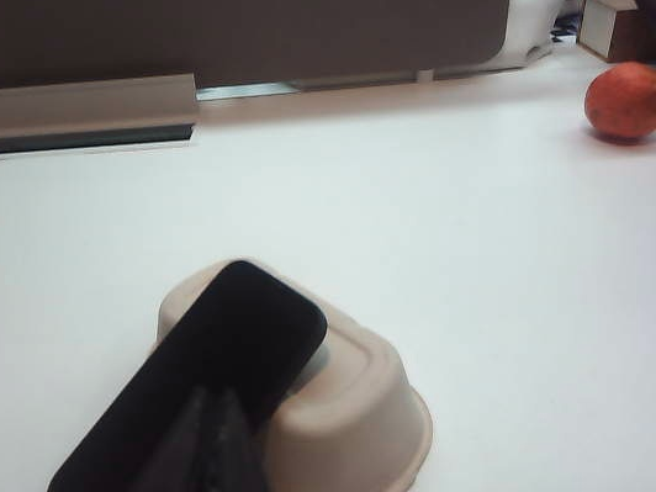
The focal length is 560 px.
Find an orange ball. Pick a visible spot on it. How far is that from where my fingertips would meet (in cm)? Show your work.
Where the fingertips would meet: at (216, 412), depth: about 9.6 cm
Orange ball: at (622, 101), depth: about 57.0 cm
Ahead = object depth - fingertip depth = 57.0 - 9.6 = 47.4 cm
Right of the fingertips: about 36.7 cm
Down from the fingertips: about -13.1 cm
Distance = sqrt(ahead^2 + right^2 + down^2) = sqrt(47.4^2 + 36.7^2 + (-13.1)^2) = 61.4 cm
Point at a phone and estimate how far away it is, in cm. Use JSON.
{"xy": [226, 363], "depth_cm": 29.2}
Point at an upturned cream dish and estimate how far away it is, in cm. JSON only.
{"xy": [354, 395], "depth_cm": 27.9}
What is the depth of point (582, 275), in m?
0.420
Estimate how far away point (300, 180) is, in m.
0.587
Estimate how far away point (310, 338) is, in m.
0.282
